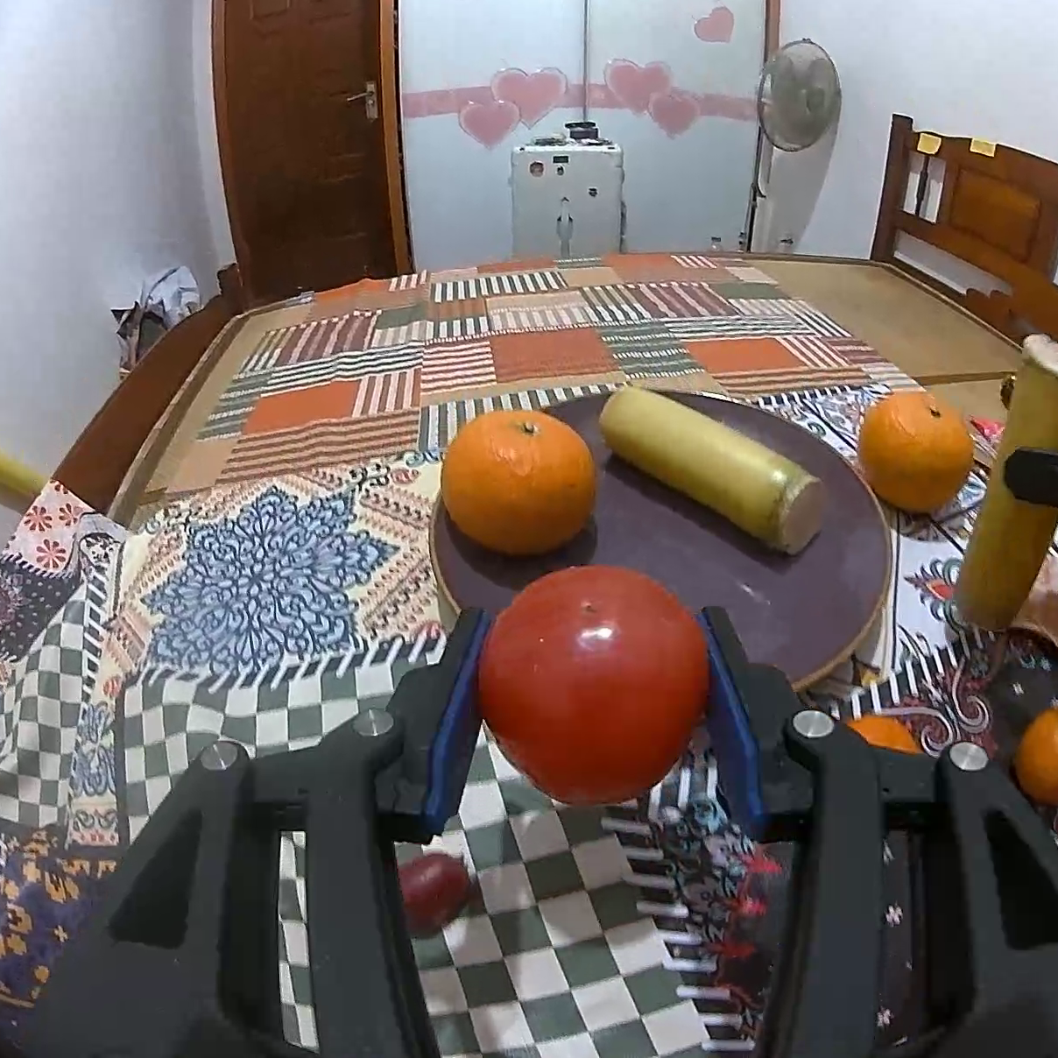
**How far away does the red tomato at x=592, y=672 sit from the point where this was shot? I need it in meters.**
0.086 meters.

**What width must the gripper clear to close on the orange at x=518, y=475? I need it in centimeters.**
6.1 centimeters.

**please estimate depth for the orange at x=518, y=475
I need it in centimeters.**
19.7 centimeters.

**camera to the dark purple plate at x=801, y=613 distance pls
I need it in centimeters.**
19.1 centimeters.

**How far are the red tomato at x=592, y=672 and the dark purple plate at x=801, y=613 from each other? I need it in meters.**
0.133 meters.

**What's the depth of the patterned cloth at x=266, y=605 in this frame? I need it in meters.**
0.209 meters.

